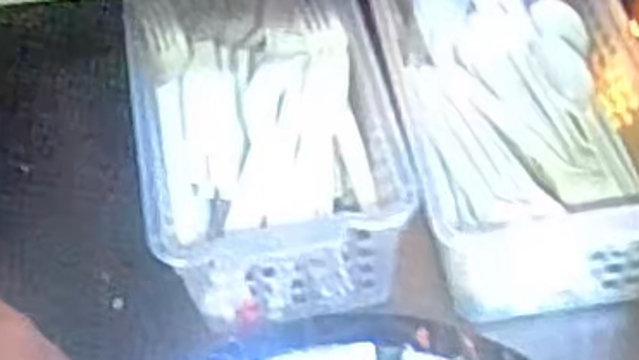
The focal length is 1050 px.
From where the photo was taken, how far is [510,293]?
53.0 centimetres

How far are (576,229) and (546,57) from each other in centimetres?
11.7

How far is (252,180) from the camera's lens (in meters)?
0.560

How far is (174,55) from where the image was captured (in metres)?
0.578

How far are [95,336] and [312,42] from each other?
0.202 meters

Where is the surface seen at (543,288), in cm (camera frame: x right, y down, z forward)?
(11.2, 5.4, 52.7)

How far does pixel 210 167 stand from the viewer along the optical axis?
55.7 cm

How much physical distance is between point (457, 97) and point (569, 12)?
89 mm

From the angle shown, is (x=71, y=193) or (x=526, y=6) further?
(x=526, y=6)

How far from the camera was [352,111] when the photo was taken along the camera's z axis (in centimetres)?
58.2

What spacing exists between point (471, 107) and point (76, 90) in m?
0.215

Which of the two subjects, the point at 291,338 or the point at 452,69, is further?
the point at 452,69

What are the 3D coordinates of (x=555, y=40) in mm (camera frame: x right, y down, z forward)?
(135, -80, 605)

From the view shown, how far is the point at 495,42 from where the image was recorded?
1.986 feet

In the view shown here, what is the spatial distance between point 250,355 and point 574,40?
0.857 ft

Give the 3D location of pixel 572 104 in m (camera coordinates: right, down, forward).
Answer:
(0.138, -0.041, 0.578)

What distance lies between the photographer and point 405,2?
62.6 centimetres

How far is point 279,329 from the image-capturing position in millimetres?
515

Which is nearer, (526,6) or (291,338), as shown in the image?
(291,338)

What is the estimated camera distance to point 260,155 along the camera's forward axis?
1.858 feet
